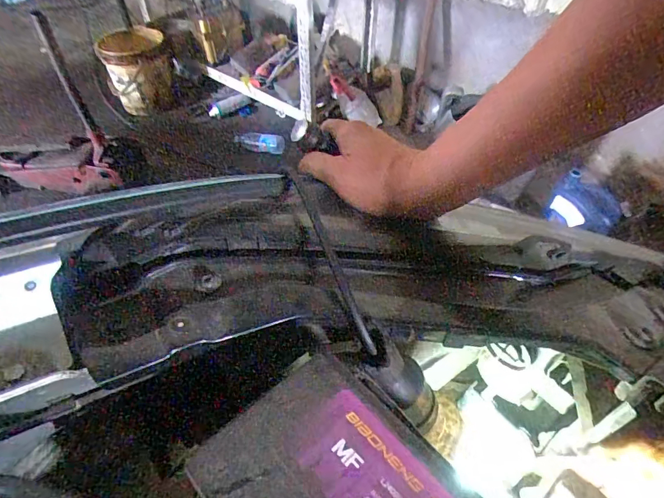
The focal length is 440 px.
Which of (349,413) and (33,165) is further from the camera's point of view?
(33,165)

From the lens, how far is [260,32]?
1704 mm

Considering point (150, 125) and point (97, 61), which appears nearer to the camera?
point (97, 61)

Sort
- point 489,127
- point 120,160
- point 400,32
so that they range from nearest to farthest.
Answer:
point 489,127 < point 120,160 < point 400,32

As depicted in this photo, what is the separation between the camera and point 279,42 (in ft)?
5.79

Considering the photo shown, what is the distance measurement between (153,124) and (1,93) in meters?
0.56

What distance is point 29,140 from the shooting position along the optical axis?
4.648 feet

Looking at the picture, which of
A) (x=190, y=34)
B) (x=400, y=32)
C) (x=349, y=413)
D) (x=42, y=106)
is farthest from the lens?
(x=400, y=32)

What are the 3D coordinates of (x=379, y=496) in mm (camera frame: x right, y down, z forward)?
(22, 116, 206)

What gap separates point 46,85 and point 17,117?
0.15 meters

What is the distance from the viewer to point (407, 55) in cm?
218.8

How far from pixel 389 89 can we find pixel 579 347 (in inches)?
70.08

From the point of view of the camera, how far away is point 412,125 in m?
1.83

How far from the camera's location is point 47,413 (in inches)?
9.48

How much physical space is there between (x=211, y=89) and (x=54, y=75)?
23.91 inches

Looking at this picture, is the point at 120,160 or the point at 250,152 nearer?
the point at 120,160

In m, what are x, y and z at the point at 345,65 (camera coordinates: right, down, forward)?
(0.065, -0.865, 2.073)

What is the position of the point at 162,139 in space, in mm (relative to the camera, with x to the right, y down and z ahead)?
(-703, -454, 1829)

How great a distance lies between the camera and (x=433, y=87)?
1.96 meters

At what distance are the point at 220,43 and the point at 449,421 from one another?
1.79 metres

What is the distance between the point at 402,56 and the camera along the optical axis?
7.126 ft

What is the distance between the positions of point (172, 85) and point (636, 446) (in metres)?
1.85

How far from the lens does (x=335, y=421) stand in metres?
0.23
